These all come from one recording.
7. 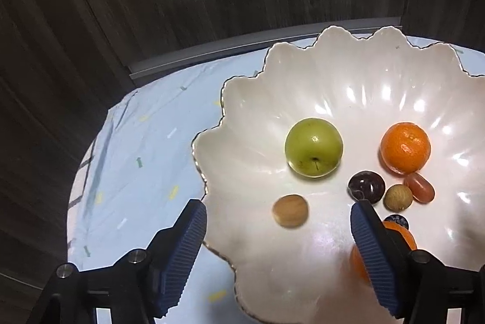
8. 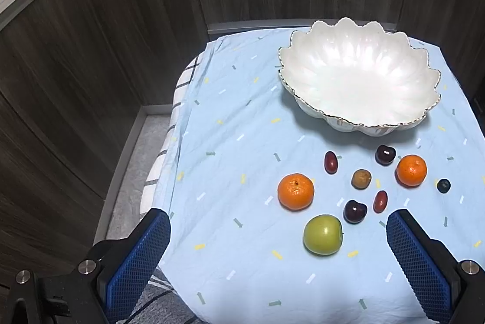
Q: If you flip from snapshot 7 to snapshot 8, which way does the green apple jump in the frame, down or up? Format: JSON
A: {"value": "down"}
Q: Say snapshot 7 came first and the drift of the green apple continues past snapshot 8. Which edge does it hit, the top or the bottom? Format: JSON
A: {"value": "the bottom"}
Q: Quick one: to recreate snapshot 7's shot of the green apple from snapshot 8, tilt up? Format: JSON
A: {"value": "no"}
